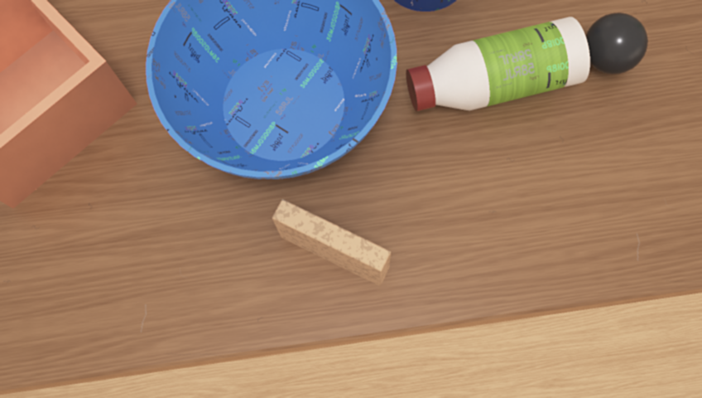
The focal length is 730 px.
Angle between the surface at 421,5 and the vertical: 2°
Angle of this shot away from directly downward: 17°
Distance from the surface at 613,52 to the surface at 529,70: 6.2 cm
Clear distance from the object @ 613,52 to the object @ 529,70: 0.9 cm
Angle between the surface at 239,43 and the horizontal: 59°
